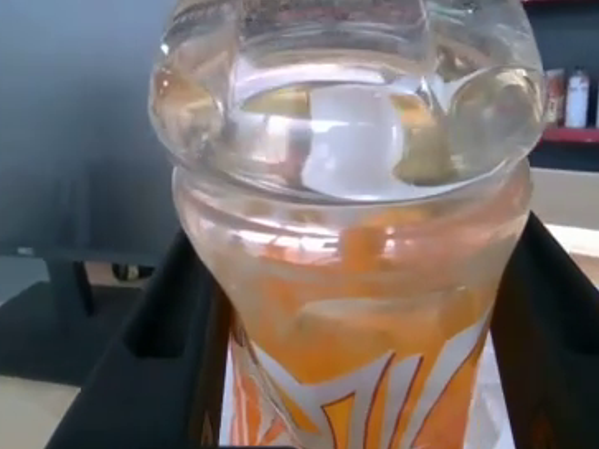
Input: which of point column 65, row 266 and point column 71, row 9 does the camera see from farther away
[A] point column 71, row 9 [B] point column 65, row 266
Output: B
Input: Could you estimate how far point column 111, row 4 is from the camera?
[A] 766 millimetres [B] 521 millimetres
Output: B
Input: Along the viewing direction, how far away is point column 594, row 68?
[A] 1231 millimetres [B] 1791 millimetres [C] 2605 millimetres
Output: B
